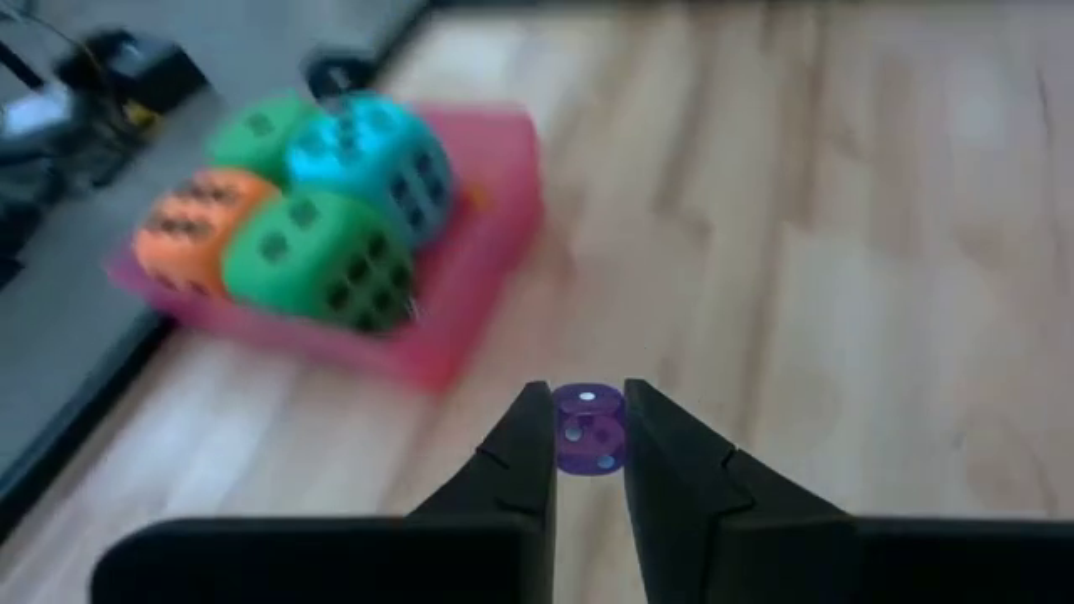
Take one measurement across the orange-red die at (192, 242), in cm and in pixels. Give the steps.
Physical span ≈ 8.5 cm
Endpoints: (170, 286), (229, 170)
Span in pixels = sqrt((229 - 170)^2 + (286 - 170)^2) = 130 px
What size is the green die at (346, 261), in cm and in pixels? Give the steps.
Physical span ≈ 10.4 cm
Endpoints: (234, 237), (411, 275)
Span in pixels = sqrt((411 - 234)^2 + (275 - 237)^2) = 181 px
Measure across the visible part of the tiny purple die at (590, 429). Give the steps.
Physical span ≈ 1.7 cm
Endpoints: (587, 384), (594, 473)
Span in pixels = sqrt((594 - 587)^2 + (473 - 384)^2) = 89 px
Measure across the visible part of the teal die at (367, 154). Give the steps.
Physical span ≈ 10.9 cm
Endpoints: (309, 123), (452, 201)
Span in pixels = sqrt((452 - 309)^2 + (201 - 123)^2) = 163 px
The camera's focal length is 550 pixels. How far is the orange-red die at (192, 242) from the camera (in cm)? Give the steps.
Depth = focal length * physical span / span in pixels = 550 * 8.5 / 130 = 36.0 cm
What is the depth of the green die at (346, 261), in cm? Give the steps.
Depth = focal length * physical span / span in pixels = 550 * 10.4 / 181 = 31.6 cm
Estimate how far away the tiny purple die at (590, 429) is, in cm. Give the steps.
Depth = focal length * physical span / span in pixels = 550 * 1.7 / 89 = 10.5 cm
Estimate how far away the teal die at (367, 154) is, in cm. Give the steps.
Depth = focal length * physical span / span in pixels = 550 * 10.9 / 163 = 36.8 cm
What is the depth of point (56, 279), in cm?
207.8
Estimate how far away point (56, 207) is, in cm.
242.3
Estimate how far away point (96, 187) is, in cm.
244.5
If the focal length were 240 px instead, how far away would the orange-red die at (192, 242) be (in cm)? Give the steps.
Depth = focal length * physical span / span in pixels = 240 * 8.5 / 130 = 15.7 cm
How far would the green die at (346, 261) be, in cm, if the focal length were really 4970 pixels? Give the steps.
Depth = focal length * physical span / span in pixels = 4970 * 10.4 / 181 = 285.6 cm
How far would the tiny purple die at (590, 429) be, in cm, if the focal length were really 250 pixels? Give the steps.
Depth = focal length * physical span / span in pixels = 250 * 1.7 / 89 = 4.8 cm
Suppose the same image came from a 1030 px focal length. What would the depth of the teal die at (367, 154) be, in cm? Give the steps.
Depth = focal length * physical span / span in pixels = 1030 * 10.9 / 163 = 68.9 cm
